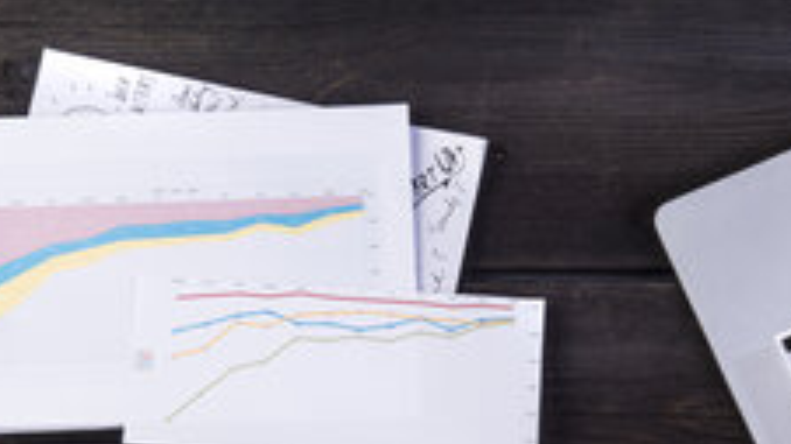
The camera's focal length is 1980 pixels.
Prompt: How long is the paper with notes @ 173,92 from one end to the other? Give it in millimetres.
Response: 292 millimetres

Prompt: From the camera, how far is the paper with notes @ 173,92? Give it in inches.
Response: 50.1 inches

